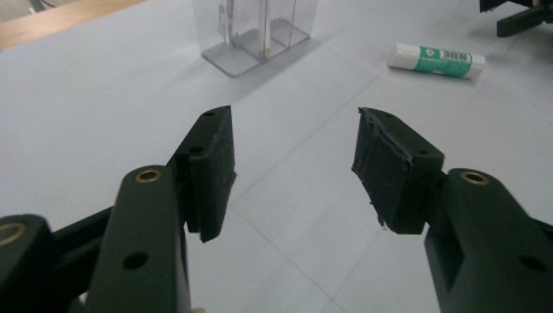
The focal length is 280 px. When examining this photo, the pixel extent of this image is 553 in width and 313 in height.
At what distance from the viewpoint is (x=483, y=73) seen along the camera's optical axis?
32.6cm

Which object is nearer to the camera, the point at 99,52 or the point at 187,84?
the point at 187,84

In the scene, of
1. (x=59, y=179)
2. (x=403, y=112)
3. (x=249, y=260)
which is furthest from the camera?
(x=403, y=112)

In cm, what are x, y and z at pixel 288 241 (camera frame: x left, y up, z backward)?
(-0.9, -5.8, -19.1)

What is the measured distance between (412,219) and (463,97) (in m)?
0.275

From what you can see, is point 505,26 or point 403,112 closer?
point 403,112

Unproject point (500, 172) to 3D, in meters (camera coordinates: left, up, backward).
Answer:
(-0.193, -0.014, -0.240)

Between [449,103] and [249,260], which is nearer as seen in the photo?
[249,260]

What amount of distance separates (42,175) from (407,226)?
246 mm

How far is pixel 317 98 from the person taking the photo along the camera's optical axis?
0.911 ft

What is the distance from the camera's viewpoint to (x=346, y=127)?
0.257m

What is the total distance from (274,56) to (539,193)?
27.2 centimetres

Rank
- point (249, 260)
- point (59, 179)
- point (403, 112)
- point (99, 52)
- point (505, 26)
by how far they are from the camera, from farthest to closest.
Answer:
point (505, 26)
point (99, 52)
point (403, 112)
point (59, 179)
point (249, 260)

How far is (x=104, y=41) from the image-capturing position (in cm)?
31.1

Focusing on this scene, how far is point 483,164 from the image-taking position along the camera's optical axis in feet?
0.798

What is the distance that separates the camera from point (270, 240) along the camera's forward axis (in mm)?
191

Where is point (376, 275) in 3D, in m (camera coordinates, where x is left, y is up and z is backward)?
(-0.065, -0.077, -0.181)

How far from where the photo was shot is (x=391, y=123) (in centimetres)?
10.0

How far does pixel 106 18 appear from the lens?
0.337 m

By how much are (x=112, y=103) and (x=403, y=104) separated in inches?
10.93

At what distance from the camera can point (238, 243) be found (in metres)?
0.189

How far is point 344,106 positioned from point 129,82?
210 mm

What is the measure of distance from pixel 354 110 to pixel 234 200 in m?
0.146
